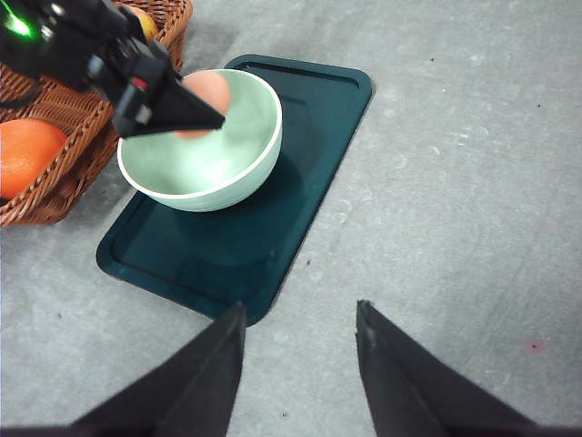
Which would the camera see as farther away: the spot at pixel column 499, row 360 or the spot at pixel column 383, row 223? spot at pixel column 383, row 223
Which would the camera see as farther away: the spot at pixel column 3, row 319 or the spot at pixel column 412, row 306? spot at pixel column 3, row 319
Which would the camera see as farther away: the spot at pixel column 100, row 189 or the spot at pixel column 402, row 329? spot at pixel column 100, row 189
